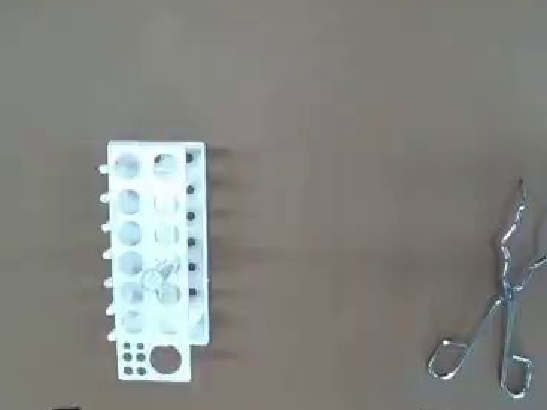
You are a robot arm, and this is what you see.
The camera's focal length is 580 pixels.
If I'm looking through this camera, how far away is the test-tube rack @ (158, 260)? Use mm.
529 mm.
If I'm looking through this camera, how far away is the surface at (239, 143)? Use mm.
602 mm.
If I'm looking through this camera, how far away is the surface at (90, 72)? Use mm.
603 mm.
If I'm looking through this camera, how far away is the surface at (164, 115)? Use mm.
603 mm.
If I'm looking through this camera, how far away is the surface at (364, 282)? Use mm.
613 mm.
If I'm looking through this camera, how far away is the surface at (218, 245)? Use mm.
619 mm.
